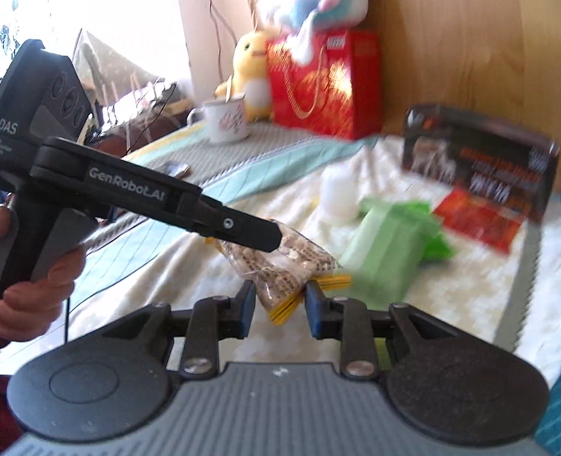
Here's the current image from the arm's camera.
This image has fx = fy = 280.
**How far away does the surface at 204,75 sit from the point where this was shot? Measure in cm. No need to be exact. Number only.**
71

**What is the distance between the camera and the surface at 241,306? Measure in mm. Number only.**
98

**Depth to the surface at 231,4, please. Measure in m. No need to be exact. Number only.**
0.59

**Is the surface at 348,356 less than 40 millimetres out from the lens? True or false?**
false

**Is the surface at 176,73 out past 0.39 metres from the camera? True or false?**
true

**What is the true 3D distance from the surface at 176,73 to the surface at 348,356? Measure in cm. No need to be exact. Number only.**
89

